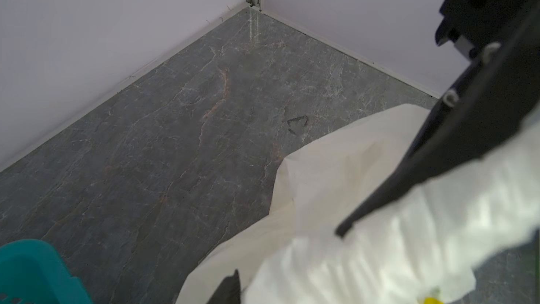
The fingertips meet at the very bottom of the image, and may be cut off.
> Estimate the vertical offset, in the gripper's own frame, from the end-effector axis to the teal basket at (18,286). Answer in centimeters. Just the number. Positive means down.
11.4
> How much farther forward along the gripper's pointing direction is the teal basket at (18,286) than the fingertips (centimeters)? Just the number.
8.8
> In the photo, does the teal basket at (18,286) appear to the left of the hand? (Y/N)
Y
